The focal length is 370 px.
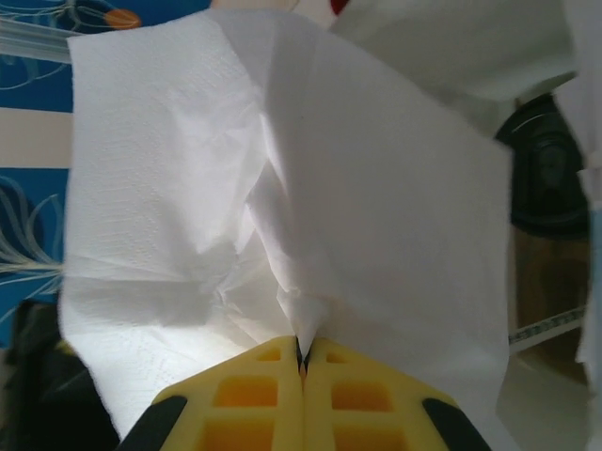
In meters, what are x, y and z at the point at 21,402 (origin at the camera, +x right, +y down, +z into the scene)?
(-0.107, 0.068, 0.141)

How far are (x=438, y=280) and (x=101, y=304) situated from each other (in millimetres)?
113

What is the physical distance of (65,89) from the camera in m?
0.684

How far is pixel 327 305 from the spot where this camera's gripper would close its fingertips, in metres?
0.015

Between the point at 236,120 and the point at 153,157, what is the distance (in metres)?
0.036

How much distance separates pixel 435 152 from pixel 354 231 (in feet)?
0.161

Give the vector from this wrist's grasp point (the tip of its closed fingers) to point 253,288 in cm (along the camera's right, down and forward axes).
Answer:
(-1.4, -1.6, 1.0)

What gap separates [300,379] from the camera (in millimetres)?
71

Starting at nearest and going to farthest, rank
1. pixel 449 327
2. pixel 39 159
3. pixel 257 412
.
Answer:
pixel 257 412 → pixel 449 327 → pixel 39 159

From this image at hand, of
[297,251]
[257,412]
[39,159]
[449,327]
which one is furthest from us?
[39,159]

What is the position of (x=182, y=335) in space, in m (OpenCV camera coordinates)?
(-0.035, 0.033, 0.111)

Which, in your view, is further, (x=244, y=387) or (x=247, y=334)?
(x=247, y=334)

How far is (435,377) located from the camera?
0.117 metres

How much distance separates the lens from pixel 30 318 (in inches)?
6.64

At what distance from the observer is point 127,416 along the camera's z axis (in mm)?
123

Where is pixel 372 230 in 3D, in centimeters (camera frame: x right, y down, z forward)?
(2.3, 0.2, 11.7)

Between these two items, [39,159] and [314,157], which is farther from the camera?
[39,159]

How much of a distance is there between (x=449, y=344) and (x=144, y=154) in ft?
0.402

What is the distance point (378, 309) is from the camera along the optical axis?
108 mm

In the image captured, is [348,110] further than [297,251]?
Yes

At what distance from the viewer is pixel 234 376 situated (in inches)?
2.83

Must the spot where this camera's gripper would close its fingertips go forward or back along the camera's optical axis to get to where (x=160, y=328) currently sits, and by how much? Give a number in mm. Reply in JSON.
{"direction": "forward", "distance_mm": 20}

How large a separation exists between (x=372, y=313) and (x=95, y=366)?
0.308 feet

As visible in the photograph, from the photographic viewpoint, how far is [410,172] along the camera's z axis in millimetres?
130

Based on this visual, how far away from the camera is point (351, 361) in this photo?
78 millimetres

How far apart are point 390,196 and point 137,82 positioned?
10.0cm

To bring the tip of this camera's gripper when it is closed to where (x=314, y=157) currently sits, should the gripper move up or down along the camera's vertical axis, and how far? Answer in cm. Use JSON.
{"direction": "up", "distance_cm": 5.4}
